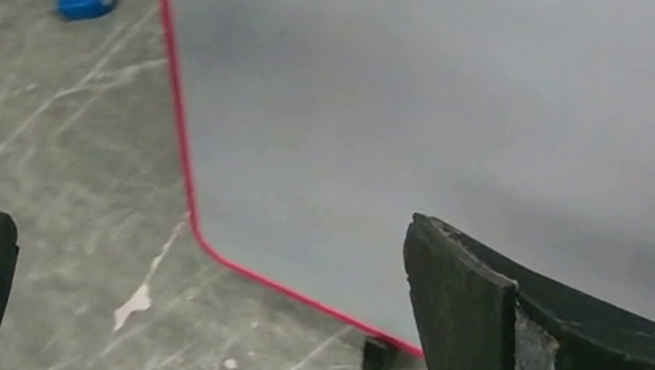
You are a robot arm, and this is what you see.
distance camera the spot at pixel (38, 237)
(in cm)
49 cm
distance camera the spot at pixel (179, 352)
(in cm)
44 cm
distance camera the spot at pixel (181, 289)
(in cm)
45 cm
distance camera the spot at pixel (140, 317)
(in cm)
46 cm
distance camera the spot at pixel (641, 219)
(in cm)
26 cm
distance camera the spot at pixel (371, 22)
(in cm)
26 cm
